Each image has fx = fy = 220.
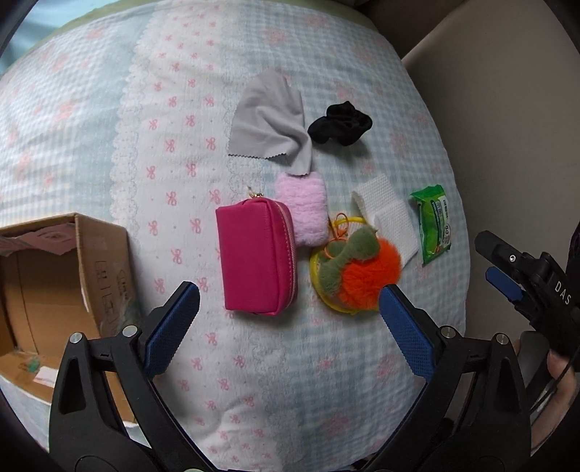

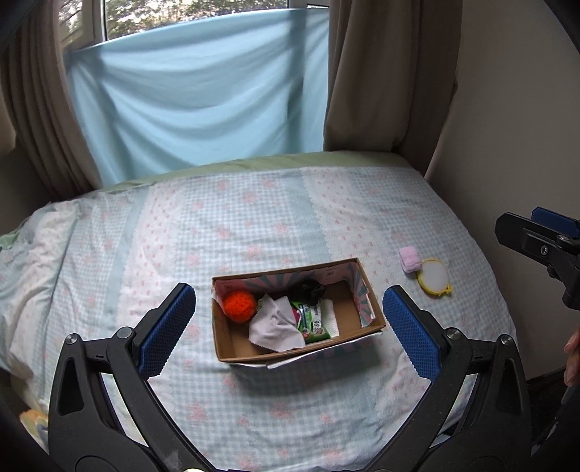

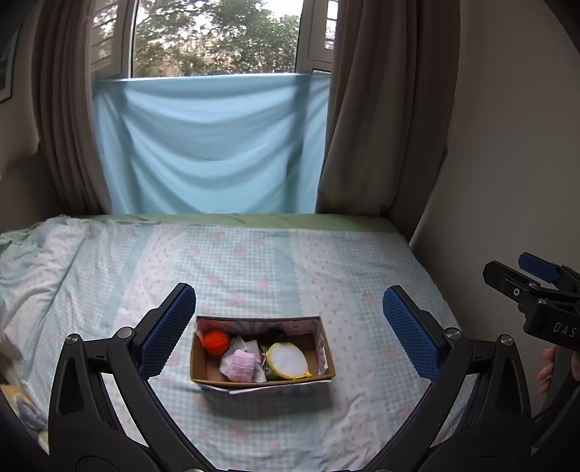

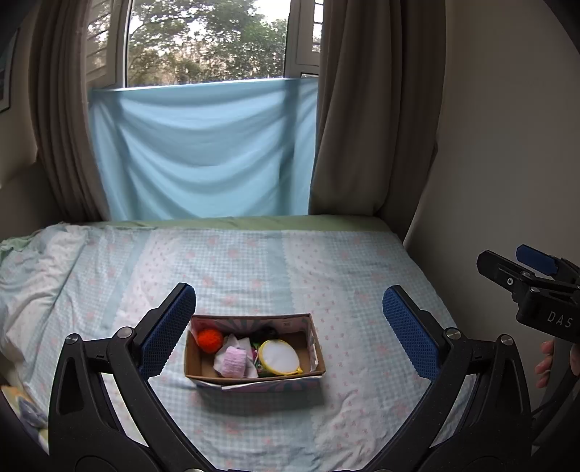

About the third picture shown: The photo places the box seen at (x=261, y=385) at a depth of 37.5 cm.
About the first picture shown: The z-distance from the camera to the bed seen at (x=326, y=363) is 23.2 cm.
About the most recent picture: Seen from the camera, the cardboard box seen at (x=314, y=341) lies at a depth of 48.3 cm.
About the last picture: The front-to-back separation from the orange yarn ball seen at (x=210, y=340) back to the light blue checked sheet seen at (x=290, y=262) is 33.7 cm.
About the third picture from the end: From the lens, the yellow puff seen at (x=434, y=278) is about 51.1 cm away.
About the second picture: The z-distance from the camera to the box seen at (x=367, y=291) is 43.1 cm.
